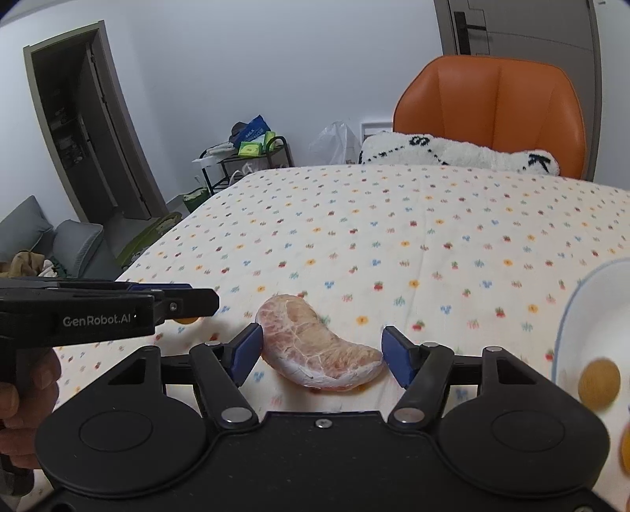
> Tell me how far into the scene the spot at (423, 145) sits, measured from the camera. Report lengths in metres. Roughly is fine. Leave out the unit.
0.59
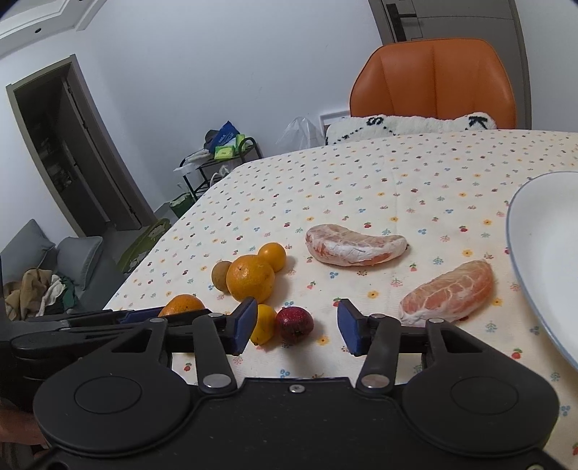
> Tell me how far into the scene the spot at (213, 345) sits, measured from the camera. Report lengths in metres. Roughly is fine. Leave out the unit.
0.07
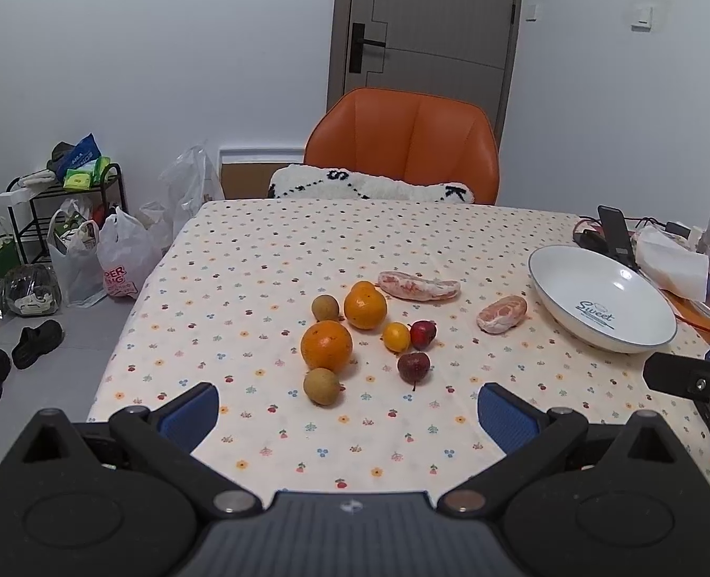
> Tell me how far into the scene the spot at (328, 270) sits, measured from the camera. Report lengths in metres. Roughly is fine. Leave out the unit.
0.45
